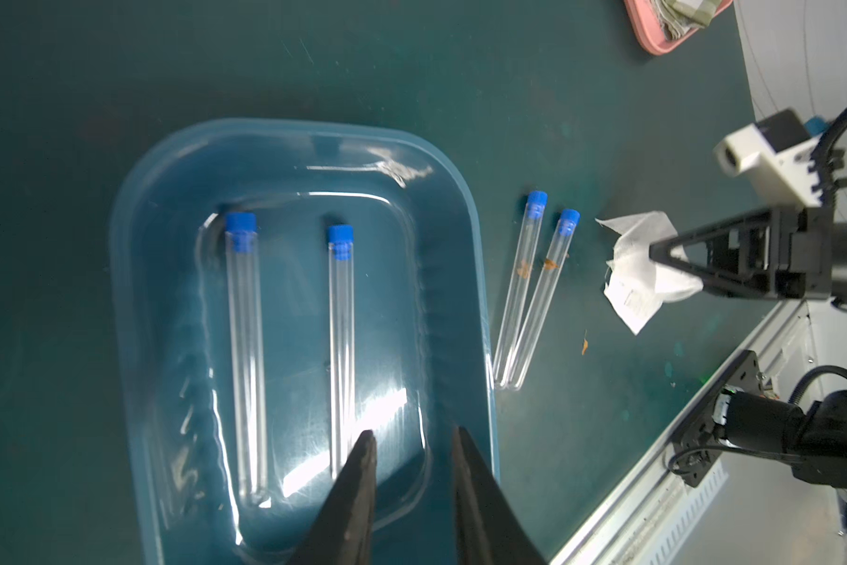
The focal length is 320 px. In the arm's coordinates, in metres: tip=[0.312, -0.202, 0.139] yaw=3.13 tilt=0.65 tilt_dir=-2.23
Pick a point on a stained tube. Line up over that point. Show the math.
Stained tube: at (518, 293)
Going straight down, the gripper lands at: (335, 361)
Gap right in the image ≈ 0.155 m
Gap up in the image ≈ 0.040 m
Image right, in the arm's axes = (cos(yaw), sin(yaw)) = (cos(3.13), sin(3.13)) = (-1.000, 0.012)
Image up, in the arm's axes = (-sin(yaw), cos(yaw)) = (-0.012, -1.000)
Move = gap right × image right + gap up × image up = 0.155 × (-1.000, 0.012) + 0.040 × (-0.012, -1.000) = (-0.155, -0.038) m
Goal = tip + move = (0.312, -0.202) + (-0.155, -0.038) = (0.157, -0.240) m
Distance to move = √((-0.155)² + (-0.038)²) = 0.160 m
Already lined up (within 0.02 m)? 0.160 ≥ 0.02, so no
